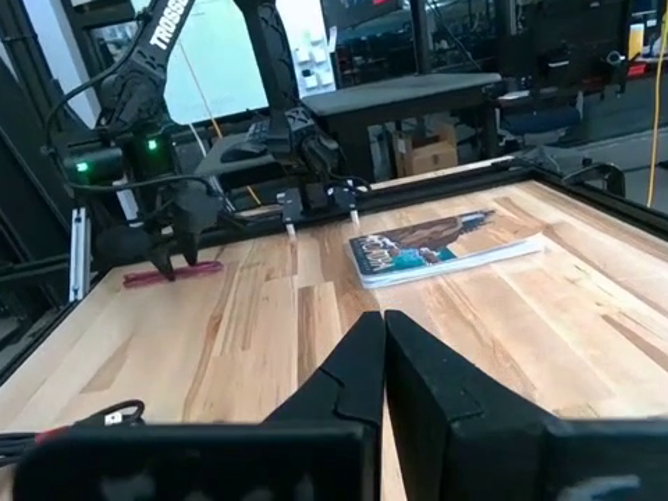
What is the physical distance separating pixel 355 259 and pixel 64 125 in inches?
18.53

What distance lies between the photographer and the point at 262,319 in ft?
1.620

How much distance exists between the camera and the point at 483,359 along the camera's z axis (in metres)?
0.361

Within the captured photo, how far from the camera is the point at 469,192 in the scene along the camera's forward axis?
0.742 m

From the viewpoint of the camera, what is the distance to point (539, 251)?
0.509 m

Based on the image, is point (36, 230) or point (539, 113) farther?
point (539, 113)

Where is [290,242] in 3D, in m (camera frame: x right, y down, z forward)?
(-0.066, -0.012, 0.690)

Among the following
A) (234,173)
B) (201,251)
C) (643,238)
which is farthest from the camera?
(234,173)

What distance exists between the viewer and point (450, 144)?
319.1cm

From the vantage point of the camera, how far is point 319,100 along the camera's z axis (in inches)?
51.81

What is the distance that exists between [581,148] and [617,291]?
138.23 inches

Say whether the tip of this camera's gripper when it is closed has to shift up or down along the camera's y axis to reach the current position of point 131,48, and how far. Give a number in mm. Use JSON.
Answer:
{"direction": "up", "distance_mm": 253}

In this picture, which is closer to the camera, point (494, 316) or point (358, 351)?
point (358, 351)

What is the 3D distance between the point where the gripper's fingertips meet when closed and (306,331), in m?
0.352

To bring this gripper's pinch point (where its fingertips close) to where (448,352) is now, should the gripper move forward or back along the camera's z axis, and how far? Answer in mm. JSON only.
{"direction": "back", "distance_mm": 28}

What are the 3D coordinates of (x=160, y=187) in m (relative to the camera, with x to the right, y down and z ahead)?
(-0.212, -0.078, 0.559)

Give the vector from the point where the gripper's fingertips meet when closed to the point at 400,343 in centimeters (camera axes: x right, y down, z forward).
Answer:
(-0.1, -0.1, -2.4)

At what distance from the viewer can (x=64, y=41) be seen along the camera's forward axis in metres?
3.144

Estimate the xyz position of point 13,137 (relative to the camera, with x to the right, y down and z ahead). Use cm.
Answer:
(-183.8, -65.0, 261.2)

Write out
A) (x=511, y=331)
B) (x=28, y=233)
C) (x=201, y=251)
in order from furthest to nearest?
(x=28, y=233) → (x=201, y=251) → (x=511, y=331)

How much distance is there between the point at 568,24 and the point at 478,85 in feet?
4.479

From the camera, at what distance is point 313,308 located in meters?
0.491

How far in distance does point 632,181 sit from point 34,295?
12.399 feet

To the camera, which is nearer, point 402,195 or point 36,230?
point 402,195

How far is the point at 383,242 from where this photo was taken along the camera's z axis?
1.978 ft

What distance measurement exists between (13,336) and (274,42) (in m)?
2.651

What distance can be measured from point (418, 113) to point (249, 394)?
868 millimetres
